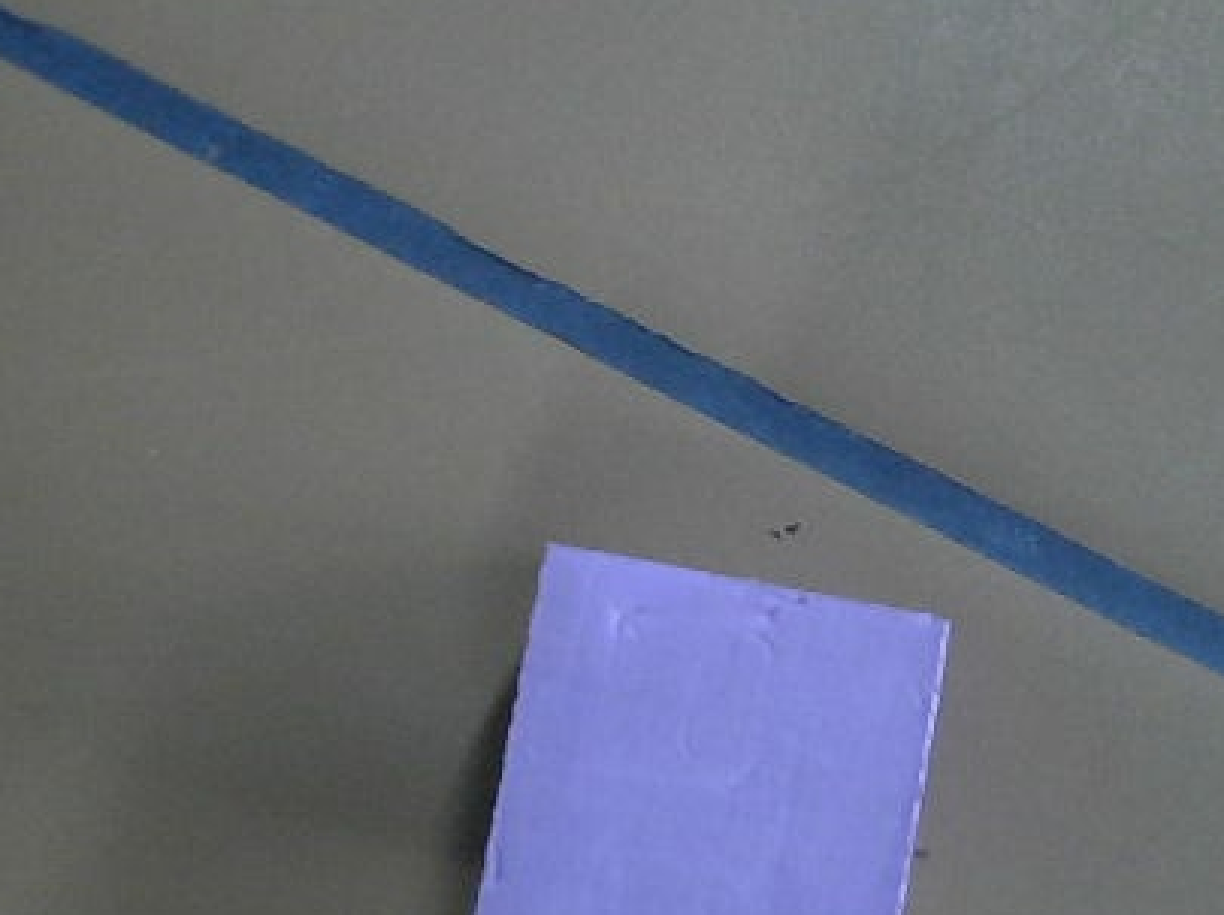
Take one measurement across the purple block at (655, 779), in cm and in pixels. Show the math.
Physical size ~ 5.8 cm
Edges: (509, 751), (912, 829)
Size in pixels = sqrt((912 - 509)**2 + (829 - 751)**2) = 410 px
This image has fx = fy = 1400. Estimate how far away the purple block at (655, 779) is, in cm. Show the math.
Depth = focal length * physical size / size in pixels = 1400 * 5.8 / 410 = 19.8 cm
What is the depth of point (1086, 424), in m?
0.261
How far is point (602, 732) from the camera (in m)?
0.199
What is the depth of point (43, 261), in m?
0.262
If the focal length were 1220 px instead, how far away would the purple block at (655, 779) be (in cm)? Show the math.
Depth = focal length * physical size / size in pixels = 1220 * 5.8 / 410 = 17.3 cm
